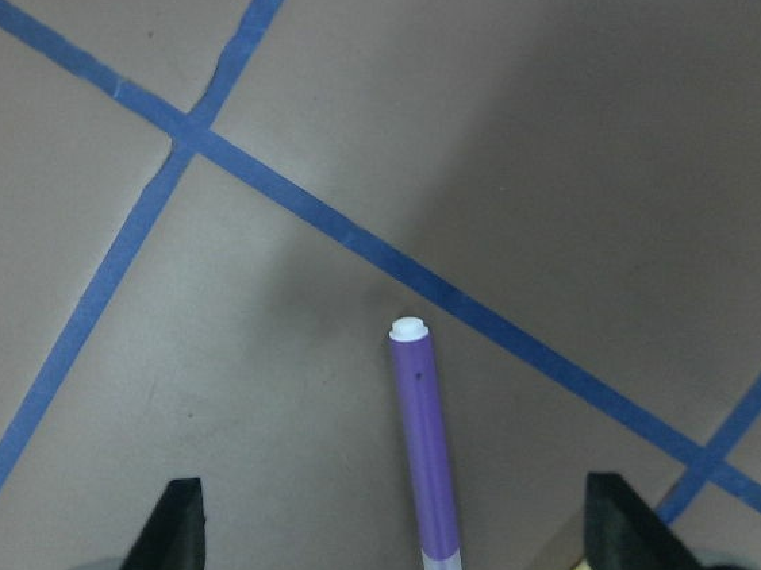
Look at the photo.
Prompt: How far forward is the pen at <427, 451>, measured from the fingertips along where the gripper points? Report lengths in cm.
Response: 8.3 centimeters.

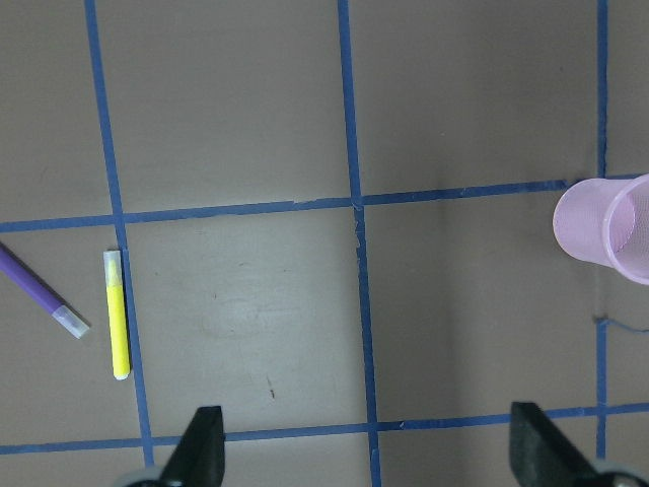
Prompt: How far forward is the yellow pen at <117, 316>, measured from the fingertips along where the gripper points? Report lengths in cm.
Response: 31.0 centimeters.

